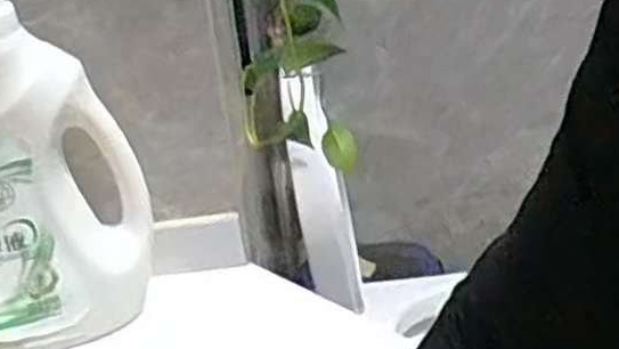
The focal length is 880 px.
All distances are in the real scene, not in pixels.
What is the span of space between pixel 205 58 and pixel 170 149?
0.087 metres

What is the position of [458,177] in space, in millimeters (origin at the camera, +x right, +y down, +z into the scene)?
(291, 5, 1697)

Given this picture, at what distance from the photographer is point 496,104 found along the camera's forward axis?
164.2 centimetres

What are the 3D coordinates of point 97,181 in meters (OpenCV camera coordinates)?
(-0.181, 0.006, 0.754)

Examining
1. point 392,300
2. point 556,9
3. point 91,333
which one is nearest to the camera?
point 91,333

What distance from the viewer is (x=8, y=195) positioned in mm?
637

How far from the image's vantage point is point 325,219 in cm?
107.3

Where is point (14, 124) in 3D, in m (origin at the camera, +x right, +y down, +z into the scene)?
(-0.205, -0.035, 0.613)

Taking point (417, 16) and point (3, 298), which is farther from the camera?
point (417, 16)

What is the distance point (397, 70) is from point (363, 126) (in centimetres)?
12.4

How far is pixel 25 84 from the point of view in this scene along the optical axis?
61.0cm

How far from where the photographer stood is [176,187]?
2.488 feet

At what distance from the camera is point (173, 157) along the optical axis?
749mm

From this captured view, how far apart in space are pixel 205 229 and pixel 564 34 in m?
1.041

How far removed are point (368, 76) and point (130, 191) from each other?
933 millimetres

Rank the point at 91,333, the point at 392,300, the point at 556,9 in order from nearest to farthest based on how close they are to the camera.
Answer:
the point at 91,333 → the point at 392,300 → the point at 556,9

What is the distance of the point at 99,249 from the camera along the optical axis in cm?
69.4

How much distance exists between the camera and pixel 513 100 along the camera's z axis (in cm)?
163.9

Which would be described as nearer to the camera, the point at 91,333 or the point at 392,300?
the point at 91,333

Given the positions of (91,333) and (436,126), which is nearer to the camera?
(91,333)

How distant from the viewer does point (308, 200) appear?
104.6cm

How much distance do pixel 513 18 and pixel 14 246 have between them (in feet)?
3.757

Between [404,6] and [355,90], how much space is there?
0.180 metres
